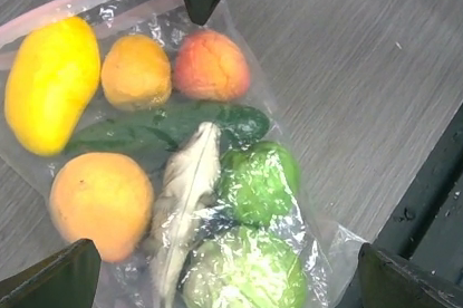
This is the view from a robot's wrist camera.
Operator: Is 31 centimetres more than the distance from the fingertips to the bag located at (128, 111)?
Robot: yep
